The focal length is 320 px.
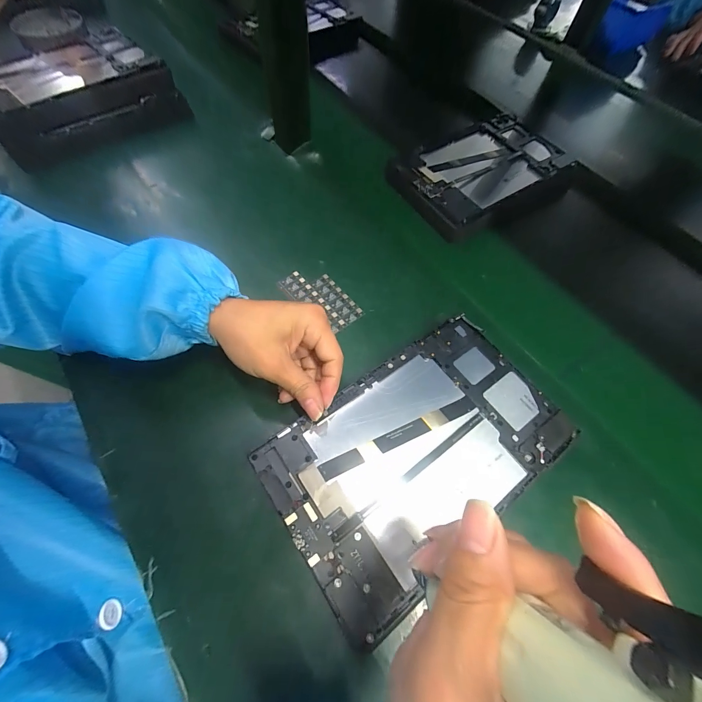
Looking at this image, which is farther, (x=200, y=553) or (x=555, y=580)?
(x=200, y=553)

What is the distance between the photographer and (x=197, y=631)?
0.735ft

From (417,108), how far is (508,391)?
0.823 meters

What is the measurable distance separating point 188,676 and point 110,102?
69.0 centimetres

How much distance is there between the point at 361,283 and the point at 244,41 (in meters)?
0.640

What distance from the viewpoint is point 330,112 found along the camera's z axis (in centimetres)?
49.5

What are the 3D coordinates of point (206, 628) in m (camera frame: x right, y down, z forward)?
(-0.101, 0.195, 0.225)

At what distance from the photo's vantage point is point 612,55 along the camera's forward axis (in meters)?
0.699

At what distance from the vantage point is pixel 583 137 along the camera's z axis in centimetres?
69.9

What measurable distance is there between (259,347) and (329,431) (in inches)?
3.66

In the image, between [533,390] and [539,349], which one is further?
[539,349]

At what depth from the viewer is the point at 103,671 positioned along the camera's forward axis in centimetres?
23.8

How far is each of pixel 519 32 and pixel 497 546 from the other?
44.14 inches

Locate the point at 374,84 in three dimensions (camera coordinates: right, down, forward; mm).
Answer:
(57, -646, 779)

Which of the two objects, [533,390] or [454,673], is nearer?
[454,673]

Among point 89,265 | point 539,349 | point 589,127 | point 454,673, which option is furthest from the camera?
point 589,127

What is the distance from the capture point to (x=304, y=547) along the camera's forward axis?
0.740 feet

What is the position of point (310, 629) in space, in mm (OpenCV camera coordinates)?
(-28, 197, 226)

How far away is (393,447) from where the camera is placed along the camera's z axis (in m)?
0.264

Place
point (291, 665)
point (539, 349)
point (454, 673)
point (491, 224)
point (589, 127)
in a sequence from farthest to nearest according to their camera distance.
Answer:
point (589, 127), point (491, 224), point (539, 349), point (291, 665), point (454, 673)

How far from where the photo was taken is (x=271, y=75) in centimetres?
46.2

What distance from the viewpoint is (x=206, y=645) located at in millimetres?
221
